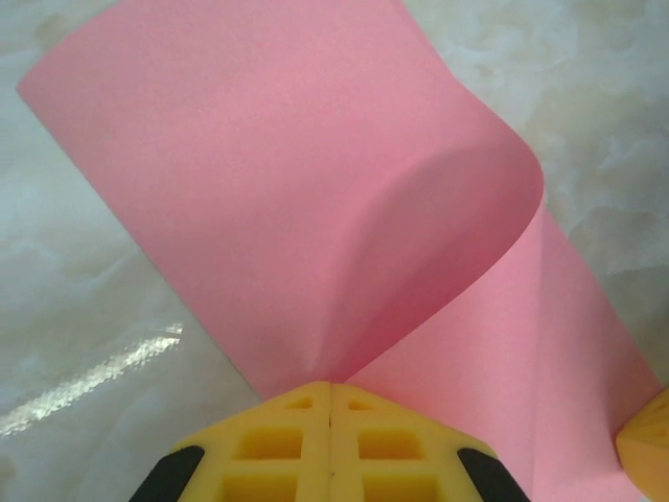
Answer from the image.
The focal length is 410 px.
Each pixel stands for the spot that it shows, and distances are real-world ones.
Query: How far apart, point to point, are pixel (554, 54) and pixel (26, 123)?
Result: Roughly 0.146m
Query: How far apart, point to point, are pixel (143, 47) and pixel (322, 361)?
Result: Roughly 0.088m
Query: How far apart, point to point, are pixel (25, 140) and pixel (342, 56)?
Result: Roughly 0.079m
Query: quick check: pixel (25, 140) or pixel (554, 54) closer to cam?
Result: Pixel (25, 140)
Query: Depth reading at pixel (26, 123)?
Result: Roughly 0.092m
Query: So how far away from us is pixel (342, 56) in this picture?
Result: Roughly 0.109m
